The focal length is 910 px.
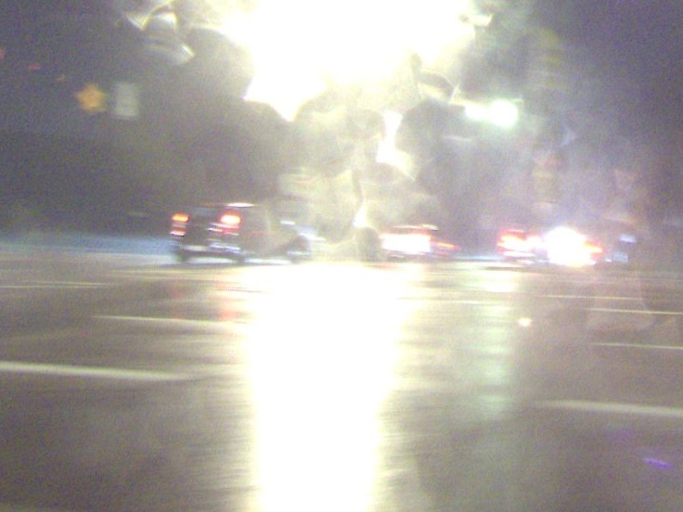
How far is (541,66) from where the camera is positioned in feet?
87.4

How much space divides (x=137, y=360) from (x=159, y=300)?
4.59 metres

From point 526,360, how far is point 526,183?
19.1 m

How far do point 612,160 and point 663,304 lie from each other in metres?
35.3

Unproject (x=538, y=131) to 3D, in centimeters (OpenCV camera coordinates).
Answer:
(593, -361, 2679)

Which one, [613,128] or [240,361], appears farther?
[613,128]

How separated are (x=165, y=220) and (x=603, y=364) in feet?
48.4

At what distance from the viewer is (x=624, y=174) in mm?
45575

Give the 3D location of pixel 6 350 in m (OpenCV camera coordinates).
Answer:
(-2.96, 0.81, 8.85)

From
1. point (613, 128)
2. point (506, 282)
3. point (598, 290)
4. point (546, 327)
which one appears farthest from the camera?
point (613, 128)

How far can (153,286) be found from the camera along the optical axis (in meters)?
14.4

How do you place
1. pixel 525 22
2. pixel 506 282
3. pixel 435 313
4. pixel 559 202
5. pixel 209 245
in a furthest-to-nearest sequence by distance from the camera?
pixel 559 202 → pixel 525 22 → pixel 209 245 → pixel 506 282 → pixel 435 313

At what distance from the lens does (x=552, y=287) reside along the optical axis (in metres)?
15.3

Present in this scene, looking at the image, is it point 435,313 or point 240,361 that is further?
point 435,313

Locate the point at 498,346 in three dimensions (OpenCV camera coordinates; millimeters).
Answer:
(1591, 876, 9095)

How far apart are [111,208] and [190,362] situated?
64.6 meters

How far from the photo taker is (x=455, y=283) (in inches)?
621

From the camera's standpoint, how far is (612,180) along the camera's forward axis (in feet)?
151

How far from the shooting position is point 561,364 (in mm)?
8070

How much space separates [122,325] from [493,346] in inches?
162

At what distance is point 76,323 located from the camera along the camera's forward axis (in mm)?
10643

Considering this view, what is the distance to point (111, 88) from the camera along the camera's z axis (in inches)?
1423

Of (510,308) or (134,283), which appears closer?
(510,308)
